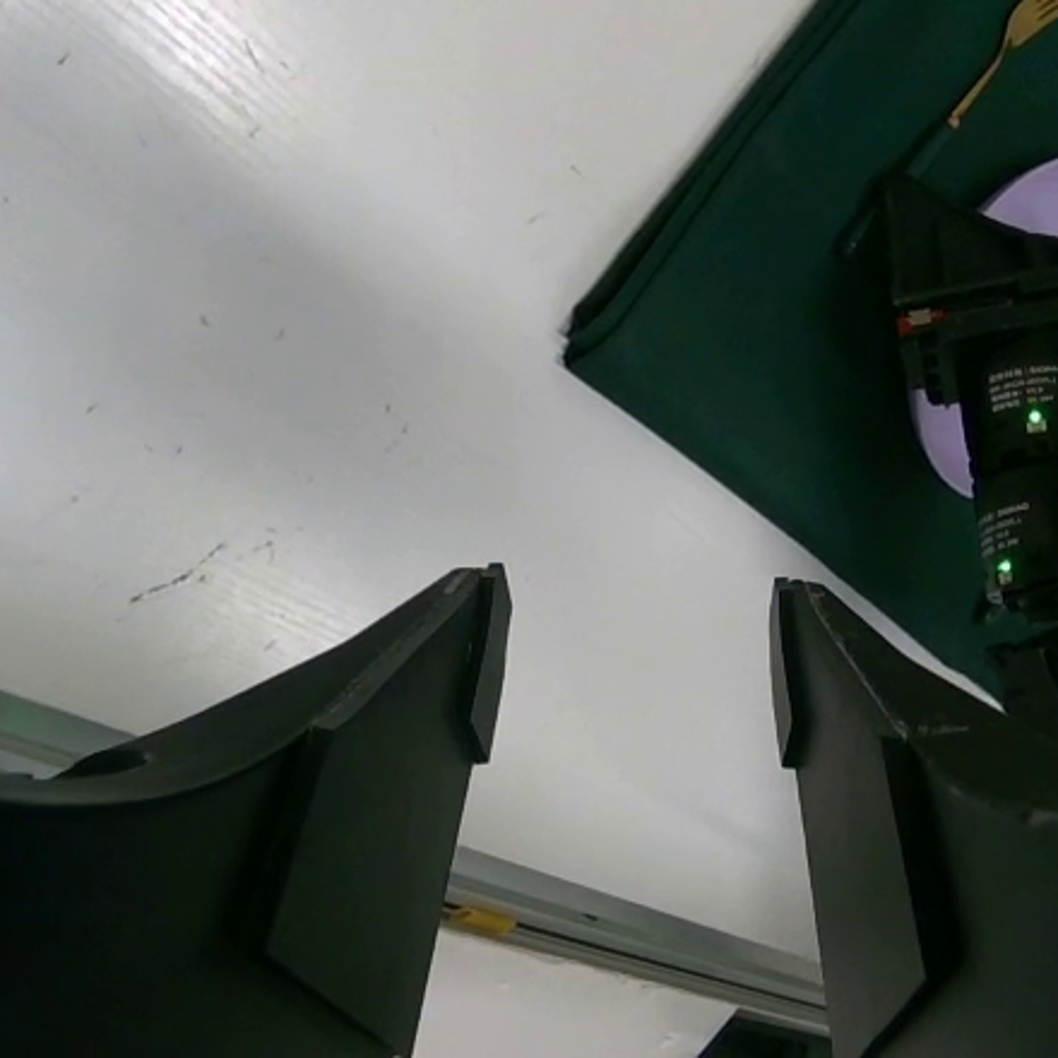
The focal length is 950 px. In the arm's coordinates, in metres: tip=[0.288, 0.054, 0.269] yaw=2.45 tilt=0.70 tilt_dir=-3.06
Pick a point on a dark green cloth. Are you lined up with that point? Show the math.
Dark green cloth: at (727, 325)
Spot straight below the gripper: (301, 292)
Error right in the picture: about 0.180 m
Error up in the picture: about -0.032 m
Picture right, in the arm's axes = (cos(yaw), sin(yaw)) = (cos(2.45), sin(2.45)) = (-0.770, 0.638)
Picture up, in the arm's axes = (-sin(yaw), cos(yaw)) = (-0.638, -0.770)
Move = error right * picture right + error up * picture up = 0.180 * (-0.770, 0.638) + (-0.032) * (-0.638, -0.770) = (-0.118, 0.139) m
Target = tip + move = (0.288, 0.054) + (-0.118, 0.139) = (0.170, 0.193) m
Length of the move = sqrt((-0.118)^2 + 0.139^2) = 0.182 m
Lined up (within 0.02 m)? 0.182 >= 0.02, so no
